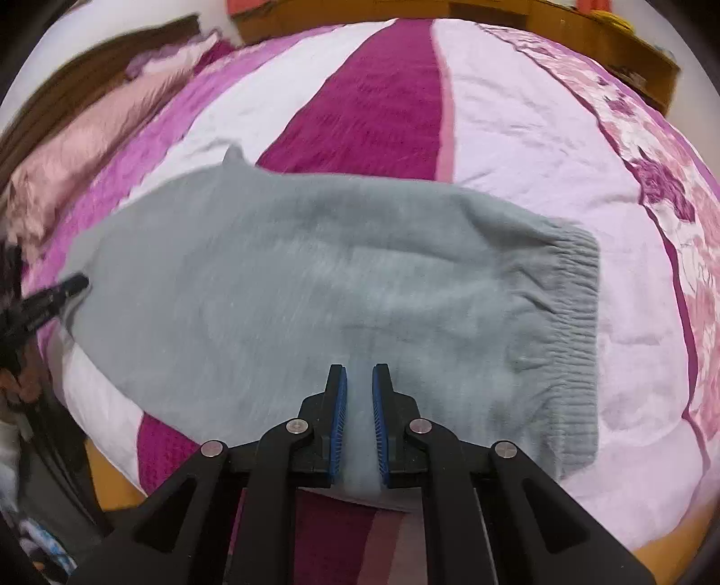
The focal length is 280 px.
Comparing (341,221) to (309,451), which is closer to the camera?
(309,451)

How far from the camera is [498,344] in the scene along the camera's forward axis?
120 millimetres

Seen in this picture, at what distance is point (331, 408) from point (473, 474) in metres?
0.051

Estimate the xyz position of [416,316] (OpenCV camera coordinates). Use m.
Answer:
(0.027, 0.007, 0.131)

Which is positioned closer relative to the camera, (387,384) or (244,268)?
(387,384)

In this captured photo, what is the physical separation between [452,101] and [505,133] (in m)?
0.083

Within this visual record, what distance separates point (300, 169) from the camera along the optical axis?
0.702 feet

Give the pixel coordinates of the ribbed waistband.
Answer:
(572, 342)

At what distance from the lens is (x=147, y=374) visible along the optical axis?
149 mm

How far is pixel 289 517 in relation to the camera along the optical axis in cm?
4.6

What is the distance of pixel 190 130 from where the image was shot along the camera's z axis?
1.232 ft

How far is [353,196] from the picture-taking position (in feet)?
0.526

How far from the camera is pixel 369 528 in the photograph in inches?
3.62

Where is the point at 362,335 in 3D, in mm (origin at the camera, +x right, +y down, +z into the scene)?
(1, 16, 130)

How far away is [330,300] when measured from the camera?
14.2cm

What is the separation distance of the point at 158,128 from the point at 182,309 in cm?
68.5

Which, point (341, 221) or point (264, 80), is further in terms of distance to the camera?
point (264, 80)

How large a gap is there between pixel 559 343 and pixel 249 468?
14.3 centimetres
